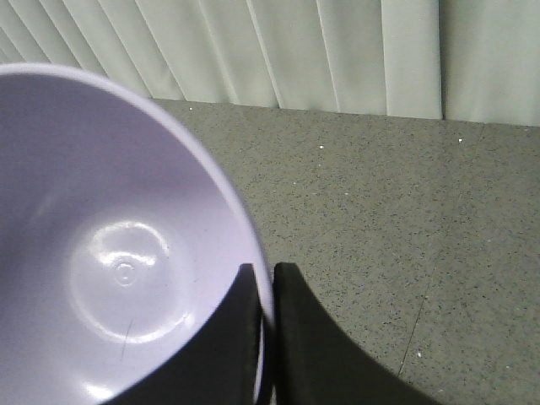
Depth reading at pixel [523, 359] in inches? Tell me briefly. -> Pixel [523, 359] sits about 16.4in away.
how far away is pixel [78, 265] from the camera in this shot
Give it in inches. Tell me briefly. -> Roughly 6.7in from the viewpoint.
How far does pixel [124, 270] lie from the point of view of this shot in inches? Tell me briefly. -> About 6.7in.
